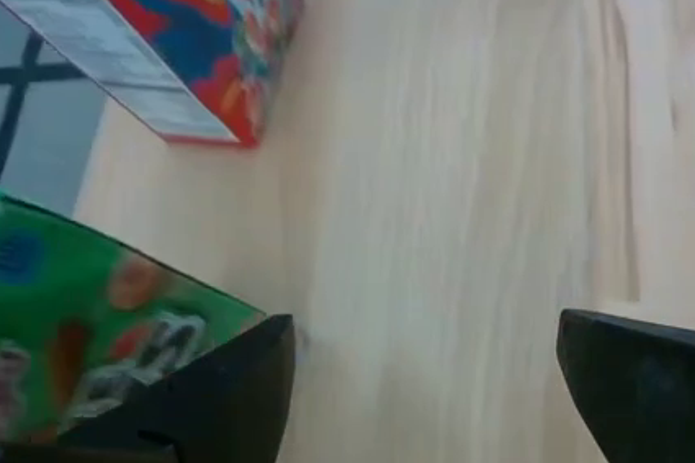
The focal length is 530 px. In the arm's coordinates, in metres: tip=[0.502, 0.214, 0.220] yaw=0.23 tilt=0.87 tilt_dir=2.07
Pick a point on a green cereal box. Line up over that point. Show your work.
Green cereal box: pixel (20, 323)
Where the gripper would land: (469, 397)
Gap right in the picture ~ -0.050 m
Gap up in the picture ~ -0.008 m (measured in the arm's xy plane; from this camera angle, the point appears above the landing spot)
Picture right, in the arm's axes = (cos(yaw), sin(yaw)) = (cos(0.23), sin(0.23)) = (0.974, 0.228)
Picture up, in the arm's axes = (-sin(yaw), cos(yaw)) = (-0.228, 0.974)
Move = gap right * picture right + gap up * picture up = -0.050 * (0.974, 0.228) + (-0.008) * (-0.228, 0.974) = (-0.047, -0.019) m
Target = tip + move = (0.502, 0.214) + (-0.047, -0.019) = (0.455, 0.195) m
Distance to move = sqrt((-0.047)**2 + (-0.019)**2) = 0.051 m
Lined up before moving (within 0.02 m)? 0.051 >= 0.02, so no
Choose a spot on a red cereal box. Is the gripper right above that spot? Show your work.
Red cereal box: pixel (169, 18)
Where the gripper would land: (469, 397)
Gap right in the picture ~ -0.068 m
Gap up in the picture ~ 0.097 m
Picture right, in the arm's axes = (cos(yaw), sin(yaw)) = (cos(0.23), sin(0.23)) = (0.974, 0.228)
Picture up, in the arm's axes = (-sin(yaw), cos(yaw)) = (-0.228, 0.974)
Move = gap right * picture right + gap up * picture up = -0.068 * (0.974, 0.228) + 0.097 * (-0.228, 0.974) = (-0.088, 0.079) m
Target = tip + move = (0.502, 0.214) + (-0.088, 0.079) = (0.414, 0.293) m
Distance to move = sqrt((-0.088)**2 + 0.079**2) = 0.118 m
Lined up (within 0.02 m)? 0.118 >= 0.02, so no
